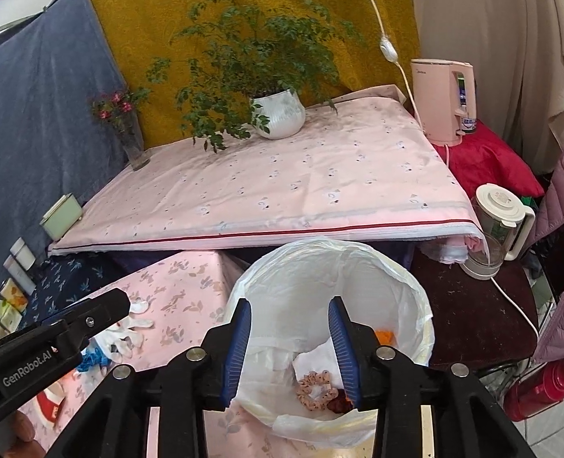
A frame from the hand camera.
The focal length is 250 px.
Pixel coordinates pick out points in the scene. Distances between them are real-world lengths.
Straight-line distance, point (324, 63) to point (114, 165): 1.133 m.
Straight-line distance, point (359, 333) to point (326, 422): 0.161 m.
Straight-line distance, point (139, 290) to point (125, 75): 1.019 m.
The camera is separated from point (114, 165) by 1.098 m.
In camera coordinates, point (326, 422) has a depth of 0.179 m.
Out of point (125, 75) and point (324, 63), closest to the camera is point (324, 63).
